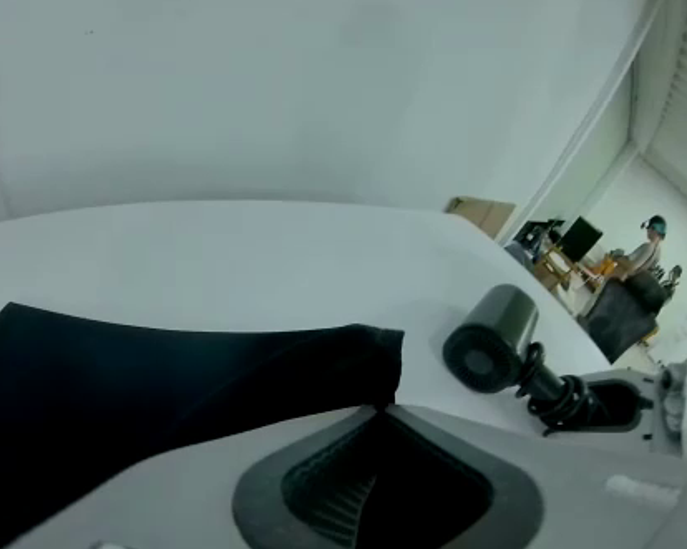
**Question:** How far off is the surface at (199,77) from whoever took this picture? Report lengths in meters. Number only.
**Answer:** 0.270

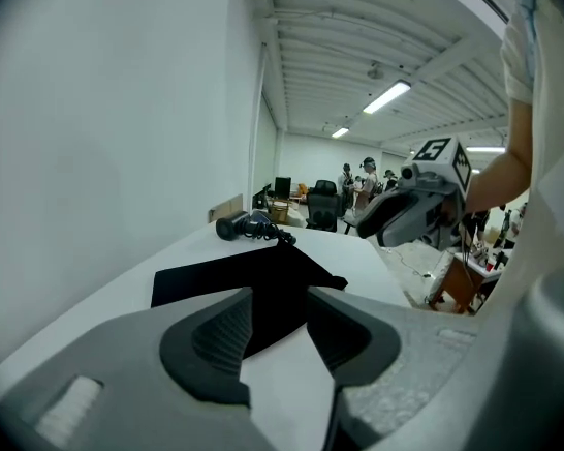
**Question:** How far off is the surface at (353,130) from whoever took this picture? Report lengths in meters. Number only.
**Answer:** 3.974

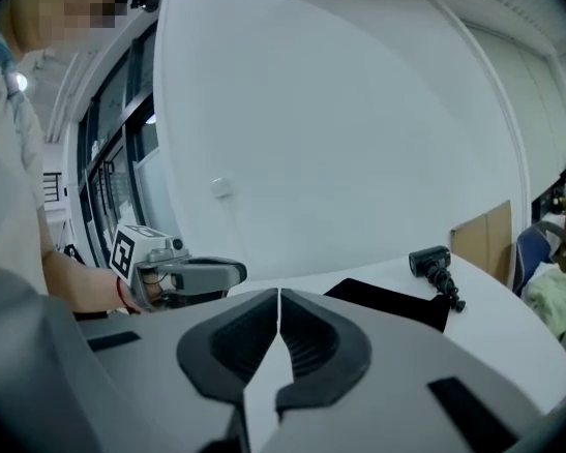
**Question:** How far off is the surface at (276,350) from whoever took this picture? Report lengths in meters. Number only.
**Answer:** 0.330

